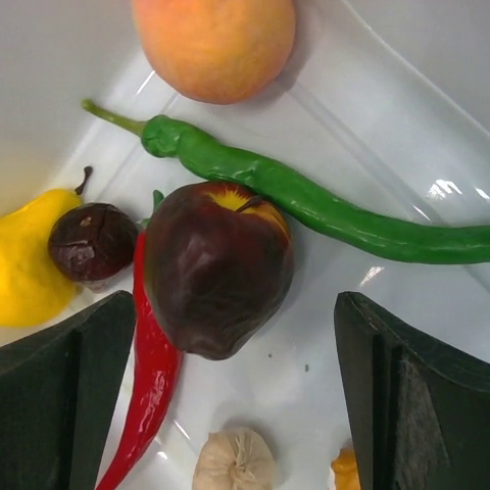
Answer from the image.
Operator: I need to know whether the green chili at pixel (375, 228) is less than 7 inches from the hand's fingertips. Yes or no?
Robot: Yes
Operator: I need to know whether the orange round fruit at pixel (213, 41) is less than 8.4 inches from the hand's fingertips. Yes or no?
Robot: Yes
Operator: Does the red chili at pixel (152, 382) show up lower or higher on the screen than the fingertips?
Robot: Lower
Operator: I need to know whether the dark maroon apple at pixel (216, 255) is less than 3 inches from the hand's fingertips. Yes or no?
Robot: Yes
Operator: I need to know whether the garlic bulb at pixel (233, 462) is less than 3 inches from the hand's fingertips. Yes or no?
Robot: No
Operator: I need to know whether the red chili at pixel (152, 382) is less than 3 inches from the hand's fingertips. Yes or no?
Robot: No
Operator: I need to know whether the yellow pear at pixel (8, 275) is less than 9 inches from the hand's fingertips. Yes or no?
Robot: Yes
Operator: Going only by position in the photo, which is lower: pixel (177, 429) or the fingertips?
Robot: Pixel (177, 429)
